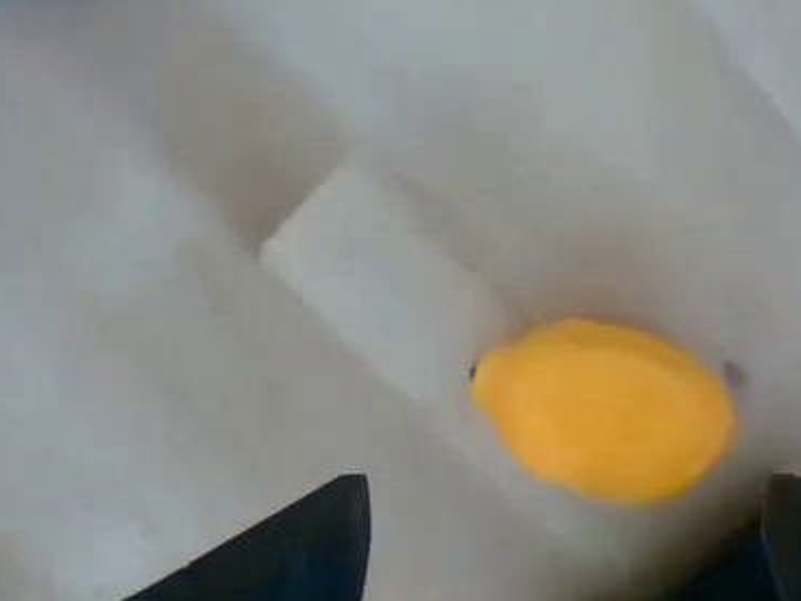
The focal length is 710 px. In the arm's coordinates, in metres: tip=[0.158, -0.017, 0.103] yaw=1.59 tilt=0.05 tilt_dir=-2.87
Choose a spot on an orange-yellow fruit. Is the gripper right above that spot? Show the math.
Orange-yellow fruit: pixel (604, 412)
Going straight down, the gripper lands at: (552, 360)
Gap right in the image: about 0.013 m
Gap up in the image: about -0.013 m
Image right, in the arm's axes = (cos(yaw), sin(yaw)) = (cos(1.59), sin(1.59)) = (-0.019, 1.000)
Image up, in the arm's axes = (-sin(yaw), cos(yaw)) = (-1.000, -0.019)
Move = gap right * image right + gap up * image up = 0.013 * (-0.019, 1.000) + (-0.013) * (-1.000, -0.019) = (0.013, 0.013) m
New position = tip + move = (0.158, -0.017) + (0.013, 0.013) = (0.171, -0.004) m
Length of the move = sqrt(0.013^2 + 0.013^2) = 0.018 m
Lined up (within 0.02 m)? 0.018 < 0.02, so yes
